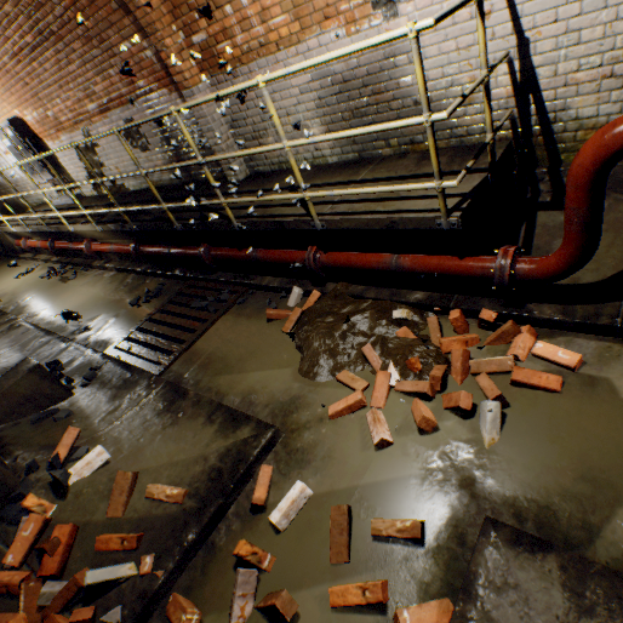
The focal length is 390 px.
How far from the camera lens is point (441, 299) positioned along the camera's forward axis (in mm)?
3551

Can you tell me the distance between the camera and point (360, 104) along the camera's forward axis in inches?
169

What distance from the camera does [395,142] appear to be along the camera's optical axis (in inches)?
170

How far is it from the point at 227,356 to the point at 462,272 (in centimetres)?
262

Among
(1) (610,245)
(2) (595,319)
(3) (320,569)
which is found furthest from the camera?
(1) (610,245)

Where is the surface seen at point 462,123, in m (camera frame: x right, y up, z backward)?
(1.50, 1.85, -3.78)

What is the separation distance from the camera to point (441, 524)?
221 cm

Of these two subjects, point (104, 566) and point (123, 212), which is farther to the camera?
point (123, 212)

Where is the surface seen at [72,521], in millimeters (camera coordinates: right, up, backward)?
(-1756, -1562, -2953)

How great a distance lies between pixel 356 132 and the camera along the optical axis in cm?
292

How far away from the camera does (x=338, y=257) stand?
4070 millimetres

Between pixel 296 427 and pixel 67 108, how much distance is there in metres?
7.88

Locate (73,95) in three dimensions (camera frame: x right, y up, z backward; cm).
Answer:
(-415, 379, -730)

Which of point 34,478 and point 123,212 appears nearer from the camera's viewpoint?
point 34,478

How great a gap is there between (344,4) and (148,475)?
4.50m

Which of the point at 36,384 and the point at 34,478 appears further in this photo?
the point at 36,384

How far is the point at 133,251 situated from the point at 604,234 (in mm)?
6596

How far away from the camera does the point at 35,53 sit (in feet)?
22.5

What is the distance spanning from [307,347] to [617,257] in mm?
2790

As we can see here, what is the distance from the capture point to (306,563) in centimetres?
235

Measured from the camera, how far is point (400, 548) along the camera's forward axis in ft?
7.21

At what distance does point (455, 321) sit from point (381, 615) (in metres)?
2.17

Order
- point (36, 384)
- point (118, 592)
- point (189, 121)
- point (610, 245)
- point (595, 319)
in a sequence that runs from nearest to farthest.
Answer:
1. point (118, 592)
2. point (595, 319)
3. point (610, 245)
4. point (36, 384)
5. point (189, 121)
